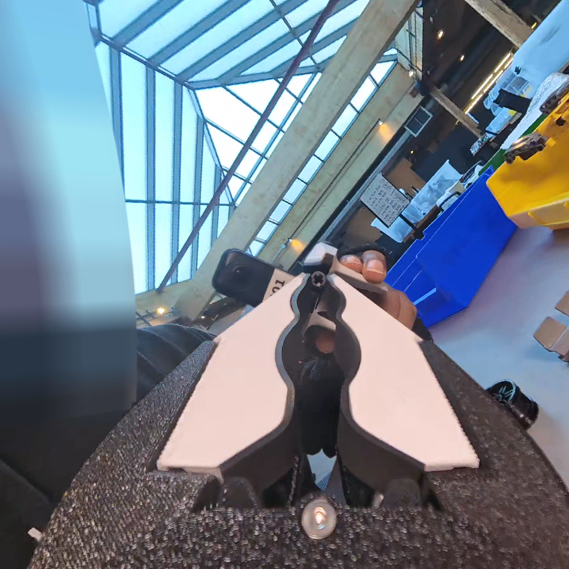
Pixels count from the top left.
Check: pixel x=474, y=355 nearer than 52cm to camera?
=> yes
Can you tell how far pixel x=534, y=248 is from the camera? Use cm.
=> approximately 37.9cm
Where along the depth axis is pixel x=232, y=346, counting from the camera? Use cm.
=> approximately 9.4cm
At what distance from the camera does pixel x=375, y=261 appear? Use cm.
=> approximately 21.7cm
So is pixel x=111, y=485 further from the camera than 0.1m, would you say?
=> no
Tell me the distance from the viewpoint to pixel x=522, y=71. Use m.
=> approximately 3.243m
